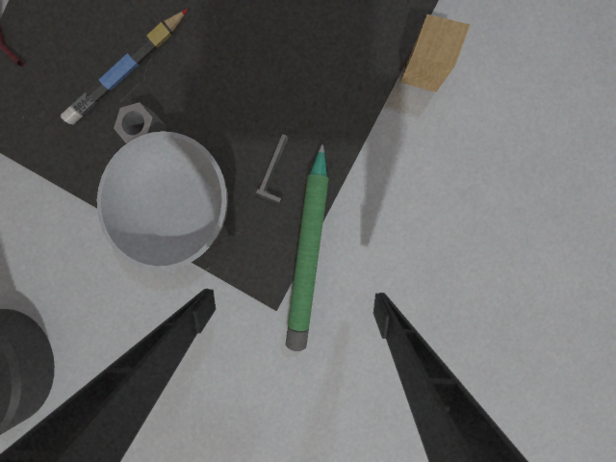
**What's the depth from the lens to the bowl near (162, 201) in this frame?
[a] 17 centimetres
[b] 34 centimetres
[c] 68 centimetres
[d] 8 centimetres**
a

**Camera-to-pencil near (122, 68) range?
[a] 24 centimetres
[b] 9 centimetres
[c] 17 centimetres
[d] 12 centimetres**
c

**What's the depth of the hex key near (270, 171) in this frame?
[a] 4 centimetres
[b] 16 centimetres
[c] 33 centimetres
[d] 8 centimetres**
b

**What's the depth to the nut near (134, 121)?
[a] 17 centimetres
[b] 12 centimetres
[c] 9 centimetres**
a

